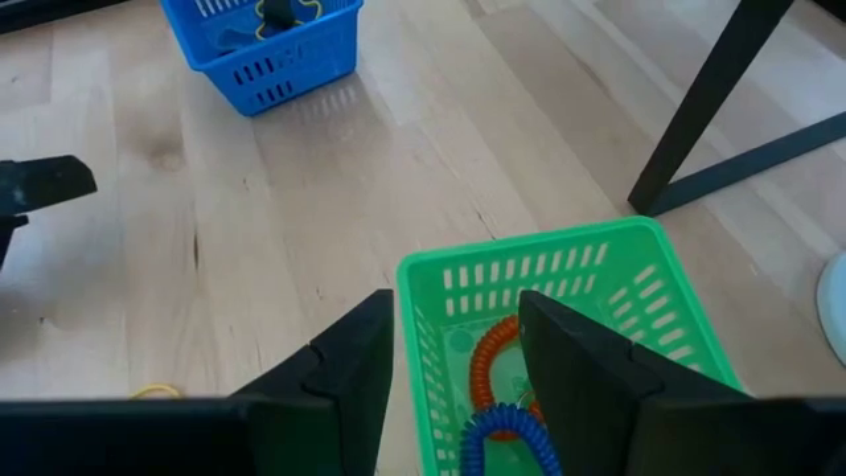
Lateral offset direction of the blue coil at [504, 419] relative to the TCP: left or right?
Right
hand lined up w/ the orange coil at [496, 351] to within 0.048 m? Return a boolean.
False
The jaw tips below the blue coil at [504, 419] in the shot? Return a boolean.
False
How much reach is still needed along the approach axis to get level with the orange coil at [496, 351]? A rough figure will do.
Approximately 0.08 m
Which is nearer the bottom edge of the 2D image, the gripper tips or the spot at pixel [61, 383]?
The spot at pixel [61, 383]
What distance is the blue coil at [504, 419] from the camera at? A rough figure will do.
Approximately 0.17 m
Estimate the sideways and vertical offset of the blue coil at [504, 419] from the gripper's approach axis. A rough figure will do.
Right: 0.02 m and down: 0.08 m
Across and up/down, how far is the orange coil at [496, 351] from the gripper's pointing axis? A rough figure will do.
Right: 0.03 m and down: 0.07 m
